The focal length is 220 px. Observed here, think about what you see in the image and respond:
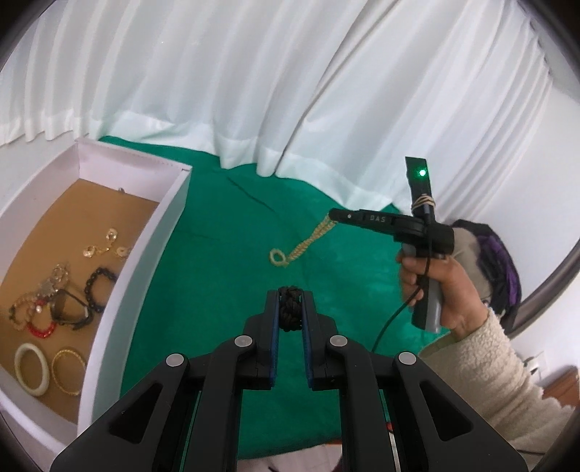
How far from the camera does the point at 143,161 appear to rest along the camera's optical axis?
0.344 metres

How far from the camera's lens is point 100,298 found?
234 millimetres

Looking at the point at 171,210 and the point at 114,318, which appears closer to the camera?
the point at 114,318

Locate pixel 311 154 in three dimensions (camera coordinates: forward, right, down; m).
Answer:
(0.661, 0.077, -0.265)

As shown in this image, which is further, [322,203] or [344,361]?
[322,203]

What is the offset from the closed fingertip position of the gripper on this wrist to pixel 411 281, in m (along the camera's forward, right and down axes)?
(0.107, 0.150, 0.015)

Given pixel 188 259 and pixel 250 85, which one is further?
pixel 250 85

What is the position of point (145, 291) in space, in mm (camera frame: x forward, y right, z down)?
(283, -214, 79)

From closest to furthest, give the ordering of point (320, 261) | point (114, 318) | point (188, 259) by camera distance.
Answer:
point (114, 318), point (188, 259), point (320, 261)

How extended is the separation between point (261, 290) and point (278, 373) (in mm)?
151

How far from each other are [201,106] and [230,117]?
101mm

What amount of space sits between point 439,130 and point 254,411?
0.966 metres

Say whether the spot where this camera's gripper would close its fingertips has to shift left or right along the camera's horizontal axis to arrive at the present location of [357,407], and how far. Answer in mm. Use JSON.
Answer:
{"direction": "right", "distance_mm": 20}

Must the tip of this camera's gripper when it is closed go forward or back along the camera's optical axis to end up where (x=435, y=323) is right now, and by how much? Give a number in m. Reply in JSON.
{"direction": "forward", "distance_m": 0.085}

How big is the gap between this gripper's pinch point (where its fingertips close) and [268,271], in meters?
0.300

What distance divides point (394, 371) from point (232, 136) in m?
0.611

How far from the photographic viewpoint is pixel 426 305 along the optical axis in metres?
0.225

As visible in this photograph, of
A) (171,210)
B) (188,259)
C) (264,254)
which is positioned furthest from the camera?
(264,254)

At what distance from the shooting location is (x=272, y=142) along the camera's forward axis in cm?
59.3

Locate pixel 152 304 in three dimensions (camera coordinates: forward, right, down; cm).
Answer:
(28.2, -20.1, 9.6)

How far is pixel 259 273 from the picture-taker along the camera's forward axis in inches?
16.38

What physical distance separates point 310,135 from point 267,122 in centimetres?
13.3

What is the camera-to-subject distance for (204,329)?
0.297 meters

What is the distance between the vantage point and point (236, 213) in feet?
1.632

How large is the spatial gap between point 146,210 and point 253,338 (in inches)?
16.29

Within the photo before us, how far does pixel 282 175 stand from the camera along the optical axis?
0.691m

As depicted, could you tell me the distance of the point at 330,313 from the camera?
41.8 centimetres
